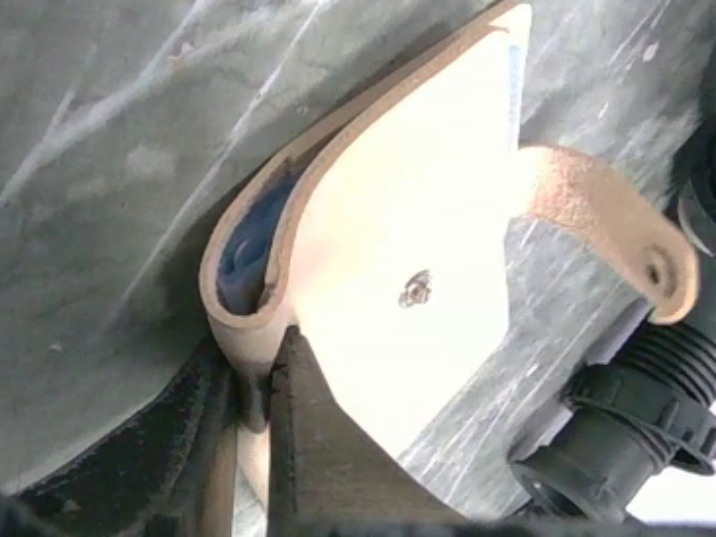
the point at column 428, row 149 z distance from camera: 14.7 centimeters
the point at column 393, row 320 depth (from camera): 17.2 centimeters
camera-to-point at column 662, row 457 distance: 37.8 centimeters
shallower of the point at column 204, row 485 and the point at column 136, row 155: the point at column 204, row 485
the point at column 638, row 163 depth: 27.2 centimeters
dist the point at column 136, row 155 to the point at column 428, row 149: 5.7 centimeters
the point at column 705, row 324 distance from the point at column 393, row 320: 21.5 centimeters
